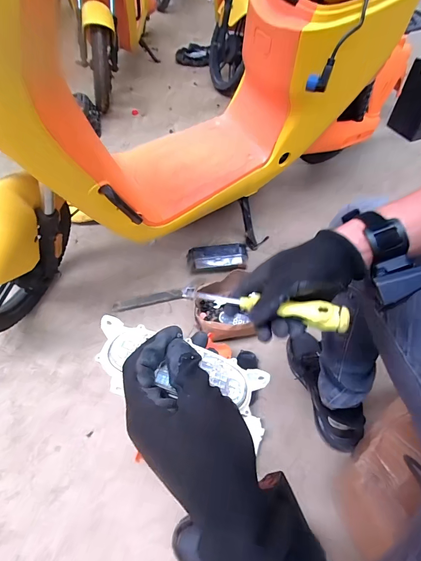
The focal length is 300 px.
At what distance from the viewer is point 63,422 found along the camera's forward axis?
696 millimetres

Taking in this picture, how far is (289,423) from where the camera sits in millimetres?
685

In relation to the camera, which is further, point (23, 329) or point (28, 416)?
point (23, 329)

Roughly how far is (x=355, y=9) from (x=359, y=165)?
2.398 feet

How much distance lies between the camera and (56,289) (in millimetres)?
900

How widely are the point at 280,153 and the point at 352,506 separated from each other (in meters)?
0.834

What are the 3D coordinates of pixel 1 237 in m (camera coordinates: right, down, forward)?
(-0.398, -0.082, 0.555)

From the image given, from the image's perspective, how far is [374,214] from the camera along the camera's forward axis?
12.43 inches

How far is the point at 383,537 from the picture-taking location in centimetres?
54.2

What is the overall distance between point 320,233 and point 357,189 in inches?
40.72

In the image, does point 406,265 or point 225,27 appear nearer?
point 406,265

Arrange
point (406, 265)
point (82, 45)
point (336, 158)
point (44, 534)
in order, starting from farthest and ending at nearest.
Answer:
point (82, 45), point (336, 158), point (44, 534), point (406, 265)

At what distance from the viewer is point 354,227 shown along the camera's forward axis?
310mm

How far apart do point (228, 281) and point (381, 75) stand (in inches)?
27.43

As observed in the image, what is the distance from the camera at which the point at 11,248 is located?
574 mm

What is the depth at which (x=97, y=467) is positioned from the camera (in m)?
0.644

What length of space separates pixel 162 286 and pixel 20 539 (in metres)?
0.617

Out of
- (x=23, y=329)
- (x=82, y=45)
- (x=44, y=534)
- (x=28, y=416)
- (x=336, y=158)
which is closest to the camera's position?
(x=44, y=534)

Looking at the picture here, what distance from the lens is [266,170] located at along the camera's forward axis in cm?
85.9

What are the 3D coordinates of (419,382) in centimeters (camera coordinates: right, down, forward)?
(28.5, 13.8, 40.7)

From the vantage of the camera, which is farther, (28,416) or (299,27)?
(28,416)

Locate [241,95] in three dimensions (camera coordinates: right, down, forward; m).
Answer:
(0.087, -0.527, 0.828)
